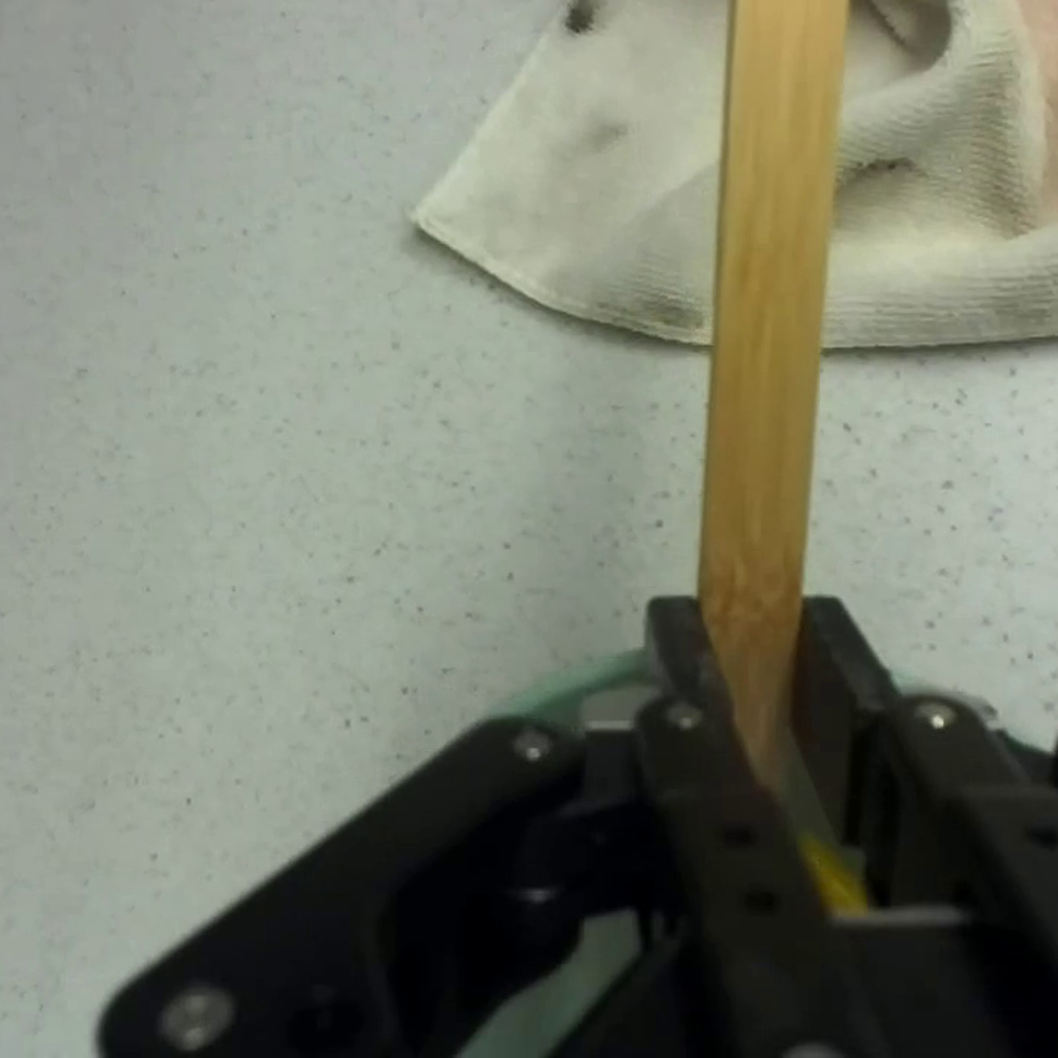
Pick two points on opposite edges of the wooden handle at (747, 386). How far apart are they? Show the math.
Actual span: about 1.6 cm
Edges: (709, 384), (816, 392)
Span in the image = sqrt((816 - 709)^2 + (392 - 384)^2) = 107 px
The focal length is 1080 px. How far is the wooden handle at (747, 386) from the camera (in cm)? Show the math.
Depth = focal length * actual span / span in the image = 1080 * 1.6 / 107 = 16.1 cm
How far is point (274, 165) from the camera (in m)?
0.36
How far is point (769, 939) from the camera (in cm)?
8.4
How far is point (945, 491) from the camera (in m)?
0.27
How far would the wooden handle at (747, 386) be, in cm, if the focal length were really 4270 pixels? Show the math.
Depth = focal length * actual span / span in the image = 4270 * 1.6 / 107 = 63.9 cm
